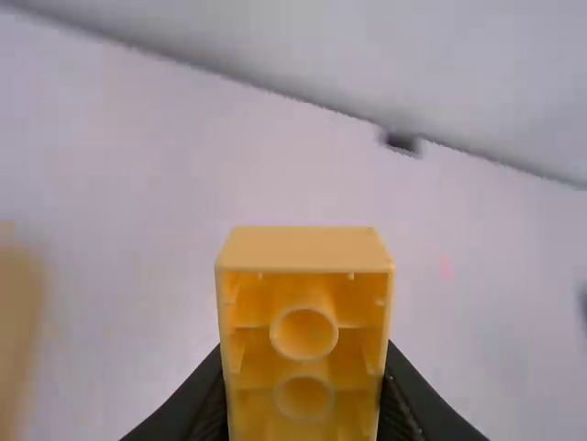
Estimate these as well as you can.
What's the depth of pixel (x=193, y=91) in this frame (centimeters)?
Looking through the camera, pixel (x=193, y=91) is about 33.3 centimeters away.

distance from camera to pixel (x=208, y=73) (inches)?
From the lens, pixel (x=208, y=73) is about 13.6 inches away.

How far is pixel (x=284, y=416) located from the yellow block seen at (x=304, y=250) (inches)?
The distance from pixel (x=284, y=416) to the yellow block seen at (x=304, y=250) is 1.4 inches.

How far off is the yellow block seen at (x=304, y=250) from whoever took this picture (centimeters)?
The z-distance from the camera to the yellow block seen at (x=304, y=250) is 6.7 centimeters.

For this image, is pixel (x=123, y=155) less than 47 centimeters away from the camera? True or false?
true

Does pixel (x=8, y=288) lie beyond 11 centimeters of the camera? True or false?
true

